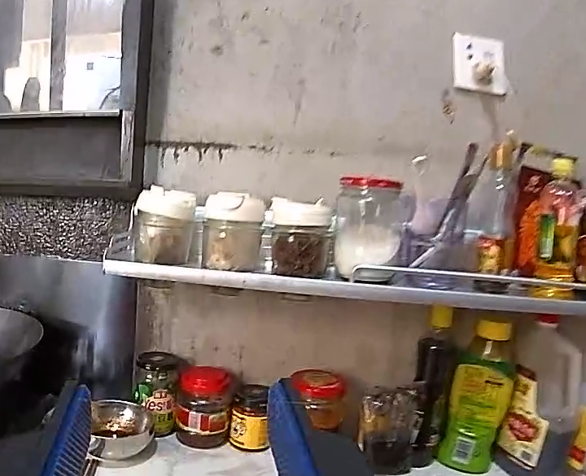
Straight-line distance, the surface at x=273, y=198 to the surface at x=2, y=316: 49.5 cm.
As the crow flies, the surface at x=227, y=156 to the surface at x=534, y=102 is 50.6 cm.
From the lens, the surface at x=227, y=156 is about 74.8 cm away.
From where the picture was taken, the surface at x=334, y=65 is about 73.1 cm away.
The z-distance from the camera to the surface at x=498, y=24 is 71.8 cm.
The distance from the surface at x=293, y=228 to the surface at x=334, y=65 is 26.8 cm.
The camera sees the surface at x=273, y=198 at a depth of 68.2 cm.
